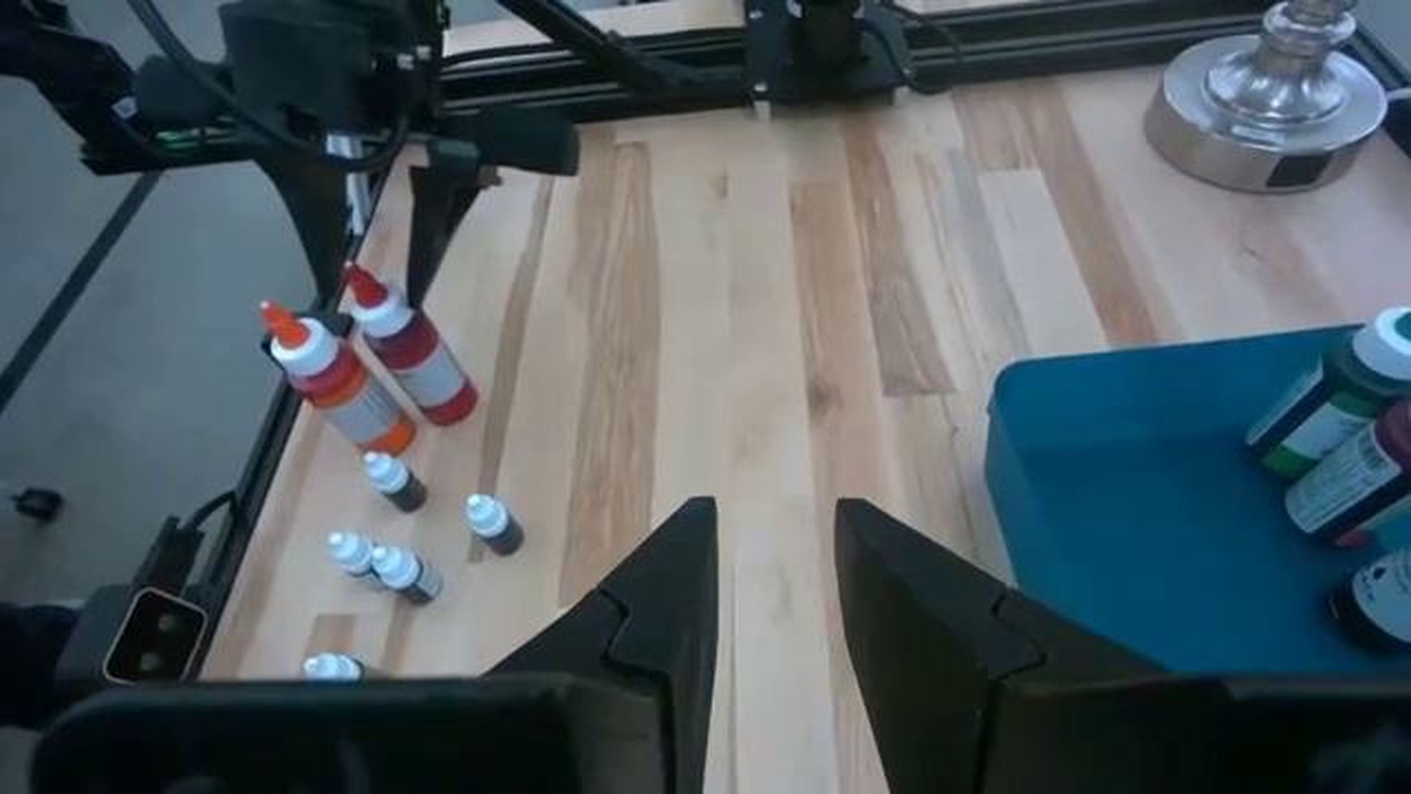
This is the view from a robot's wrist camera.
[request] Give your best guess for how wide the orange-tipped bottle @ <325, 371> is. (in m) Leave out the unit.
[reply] 0.034
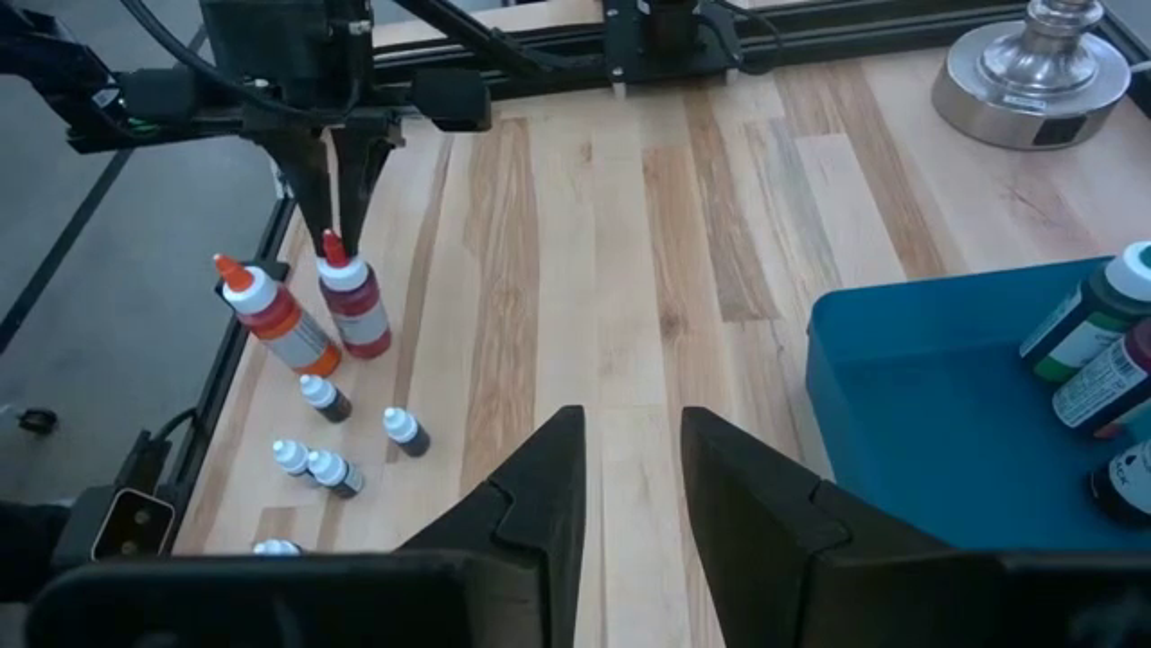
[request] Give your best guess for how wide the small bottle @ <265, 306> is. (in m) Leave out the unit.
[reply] 0.033
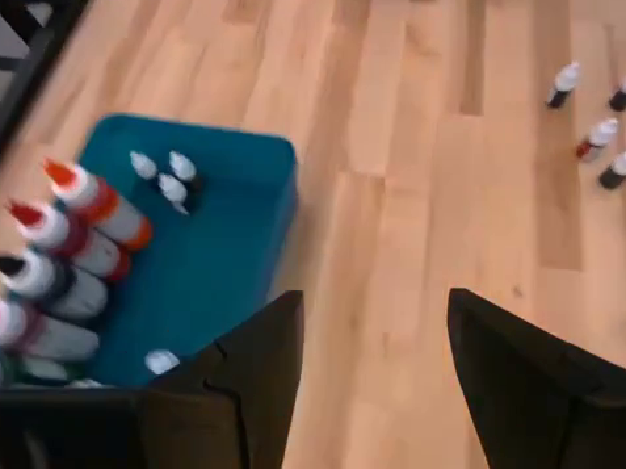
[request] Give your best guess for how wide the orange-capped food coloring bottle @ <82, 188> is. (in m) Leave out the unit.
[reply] 0.031
